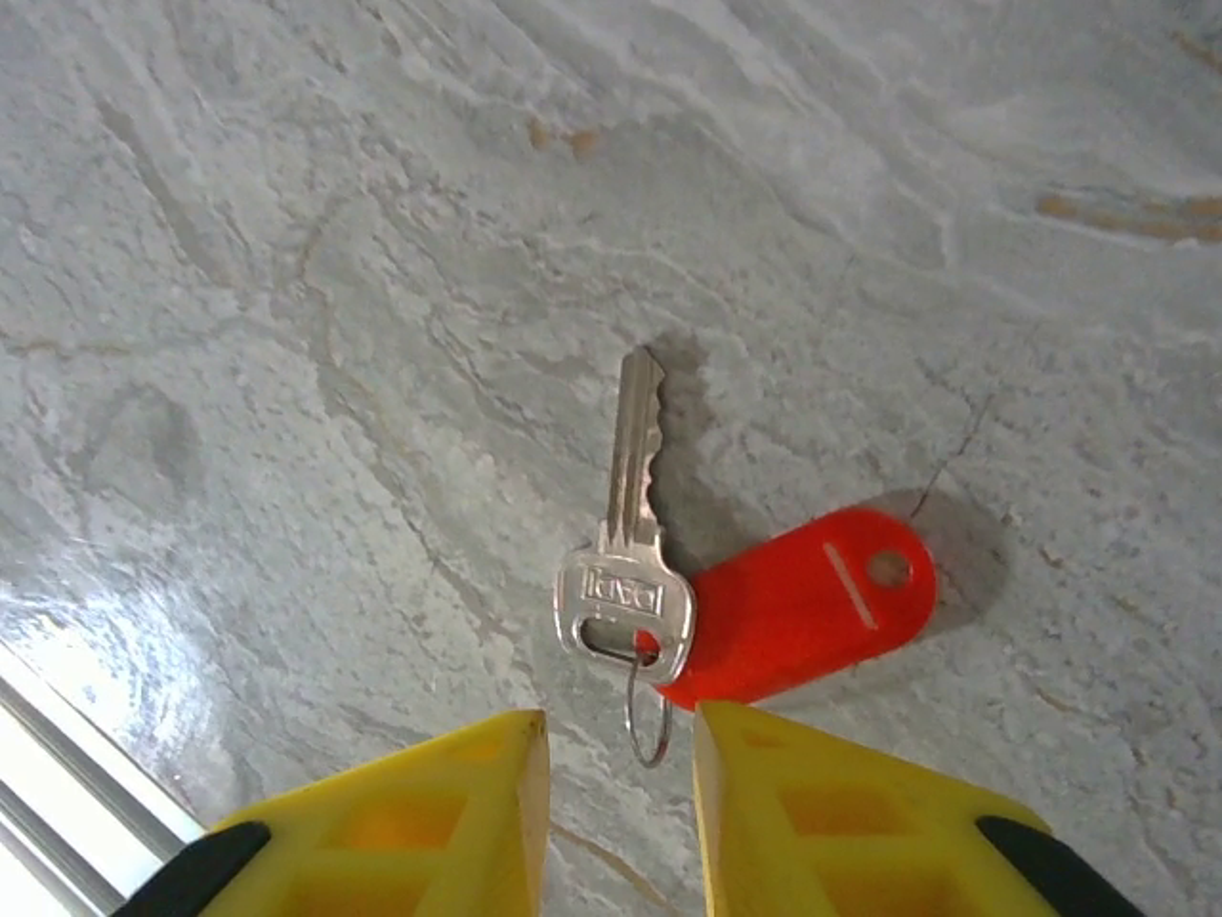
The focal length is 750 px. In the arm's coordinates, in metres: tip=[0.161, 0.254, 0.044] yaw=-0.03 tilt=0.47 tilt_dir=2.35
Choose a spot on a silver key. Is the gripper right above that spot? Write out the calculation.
Silver key: pixel (617, 591)
Where the gripper would land: (679, 662)
Error right in the image ≈ -0.011 m
Error up in the image ≈ 0.010 m
Image right, in the arm's axes = (cos(yaw), sin(yaw)) = (cos(-0.03), sin(-0.03)) = (1.000, -0.030)
Image up, in the arm's axes = (-sin(yaw), cos(yaw)) = (0.030, 1.000)
Move = error right * image right + error up * image up = -0.011 * (1.000, -0.030) + 0.010 * (0.030, 1.000) = (-0.011, 0.010) m
New position = tip + move = (0.161, 0.254) + (-0.011, 0.010) = (0.150, 0.264) m
Length of the move = sqrt((-0.011)^2 + 0.010^2) = 0.015 m
Lined up (within 0.02 m)? 0.015 < 0.02, so yes
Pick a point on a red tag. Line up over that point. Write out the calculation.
Red tag: pixel (833, 593)
Where the gripper would land: (679, 662)
Error right in the image ≈ 0.023 m
Error up in the image ≈ 0.014 m
Image right, in the arm's axes = (cos(yaw), sin(yaw)) = (cos(-0.03), sin(-0.03)) = (1.000, -0.030)
Image up, in the arm's axes = (-sin(yaw), cos(yaw)) = (0.030, 1.000)
Move = error right * image right + error up * image up = 0.023 * (1.000, -0.030) + 0.014 * (0.030, 1.000) = (0.023, 0.013) m
New position = tip + move = (0.161, 0.254) + (0.023, 0.013) = (0.184, 0.267) m
Length of the move = sqrt(0.023^2 + 0.013^2) = 0.026 m
Lined up before the move (within 0.02 m)? 0.026 >= 0.02, so no
